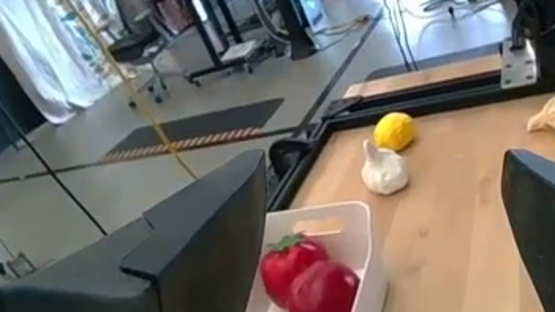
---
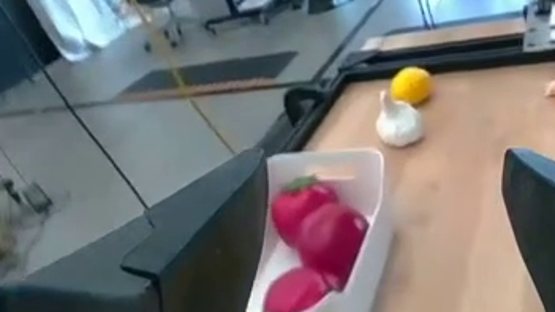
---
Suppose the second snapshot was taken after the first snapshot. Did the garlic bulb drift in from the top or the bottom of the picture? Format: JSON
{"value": "the bottom"}

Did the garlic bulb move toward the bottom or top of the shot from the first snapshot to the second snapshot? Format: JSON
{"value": "top"}

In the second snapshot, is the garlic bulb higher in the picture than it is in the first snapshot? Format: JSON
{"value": "yes"}

